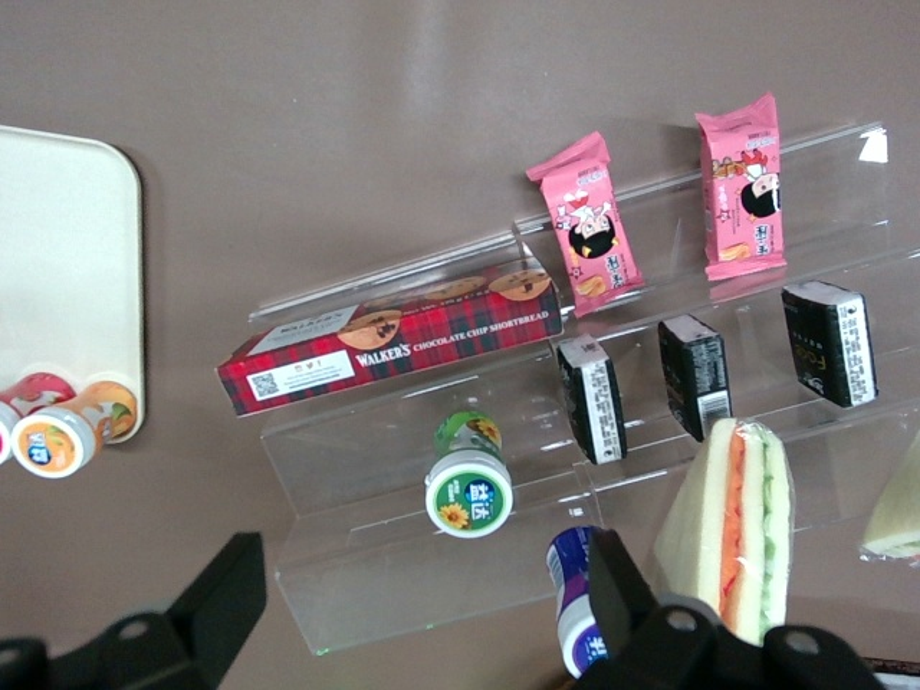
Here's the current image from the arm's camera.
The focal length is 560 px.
[INFO] the sandwich at pixel (723, 545) separation from fingertips: 228 mm
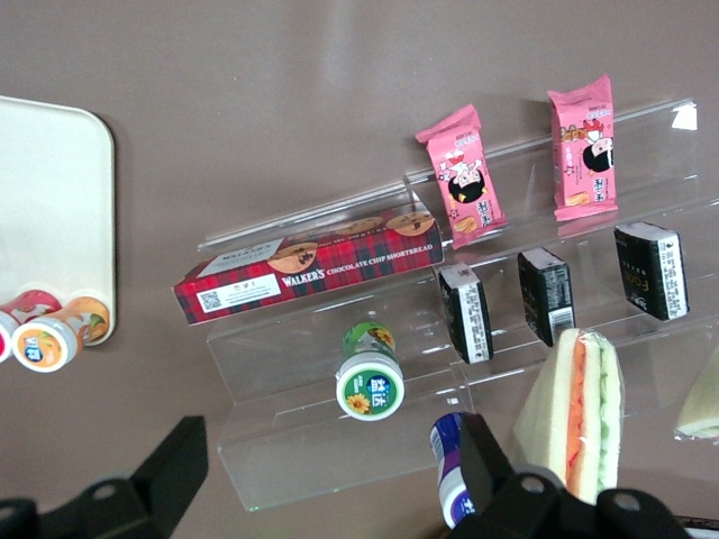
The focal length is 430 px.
[INFO] the sandwich at pixel (567, 427) separation from fingertips: 230 mm
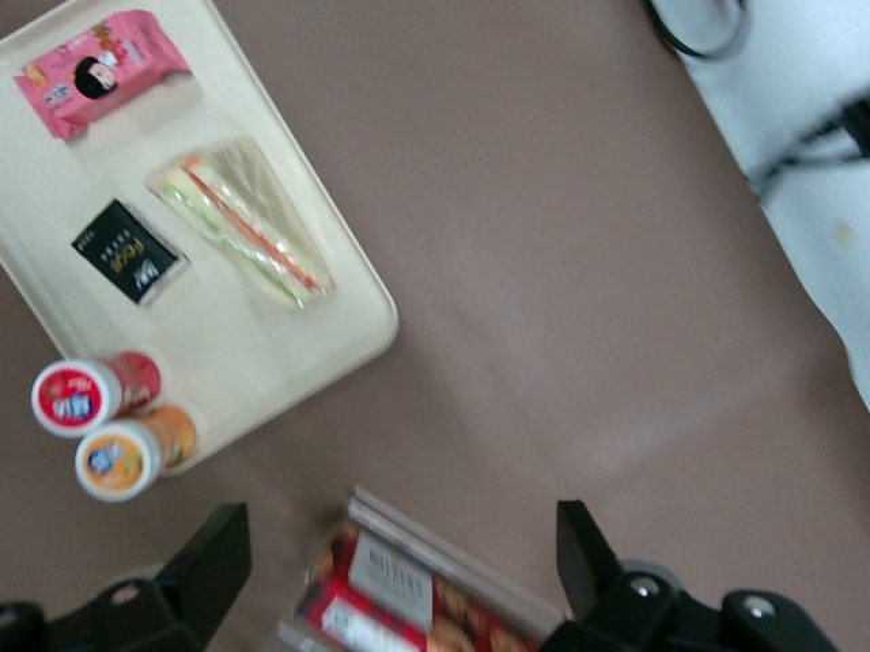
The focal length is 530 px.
[INFO] the black packet at pixel (118, 243) separation from fingertips: 385 mm
